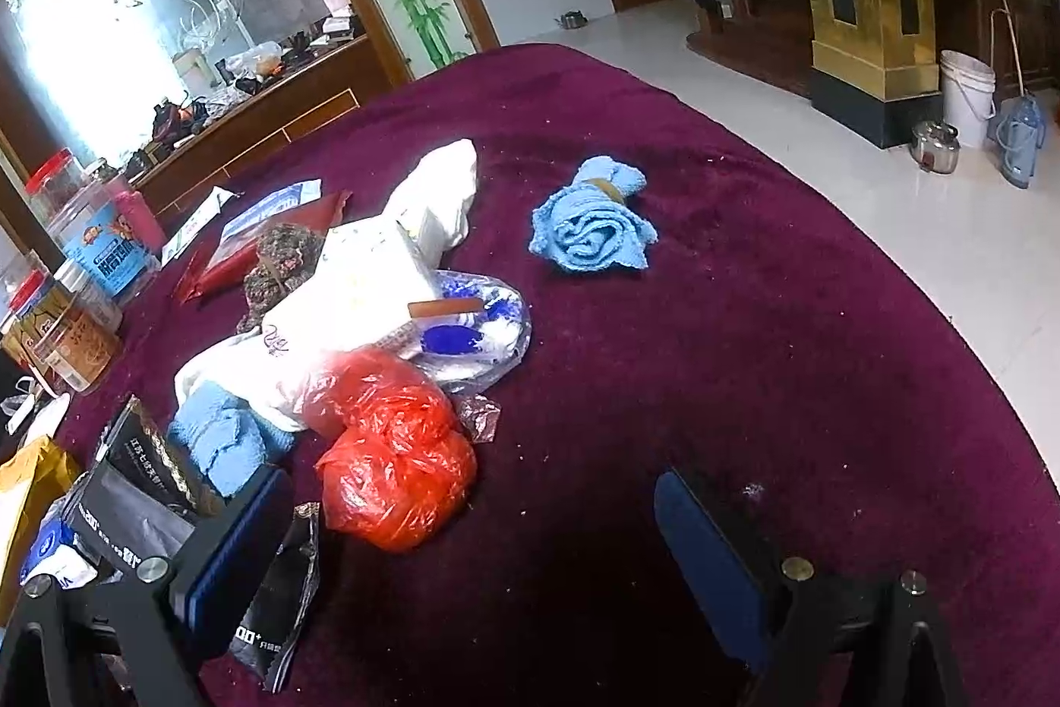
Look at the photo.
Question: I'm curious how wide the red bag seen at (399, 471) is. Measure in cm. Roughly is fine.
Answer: 5 cm

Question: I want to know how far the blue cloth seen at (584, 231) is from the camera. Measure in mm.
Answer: 189 mm

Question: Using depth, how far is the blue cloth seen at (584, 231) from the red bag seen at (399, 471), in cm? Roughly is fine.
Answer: 12 cm

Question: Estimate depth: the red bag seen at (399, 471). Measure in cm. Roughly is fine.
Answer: 14 cm

